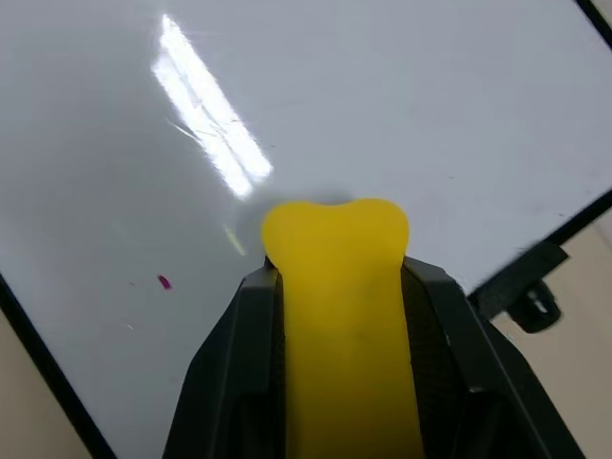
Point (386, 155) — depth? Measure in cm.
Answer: about 11.8 cm
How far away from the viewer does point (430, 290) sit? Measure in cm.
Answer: about 7.9 cm
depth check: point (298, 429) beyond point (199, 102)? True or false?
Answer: false
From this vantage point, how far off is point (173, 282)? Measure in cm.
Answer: about 10.4 cm
